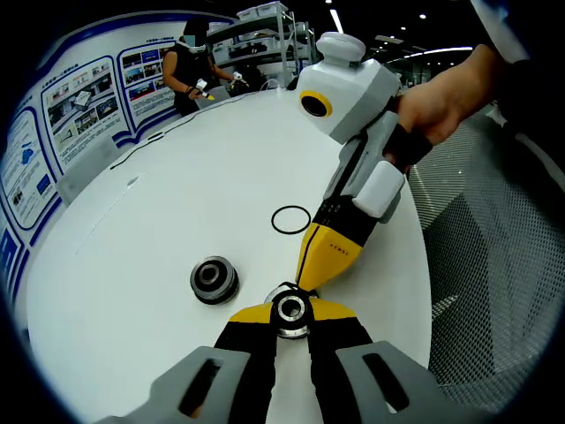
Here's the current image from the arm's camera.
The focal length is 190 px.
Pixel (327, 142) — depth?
It's 36 cm away.
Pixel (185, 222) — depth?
It's 22 cm away.
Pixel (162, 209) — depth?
It's 25 cm away.
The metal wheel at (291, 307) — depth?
It's 13 cm away.
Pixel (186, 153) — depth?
It's 42 cm away.
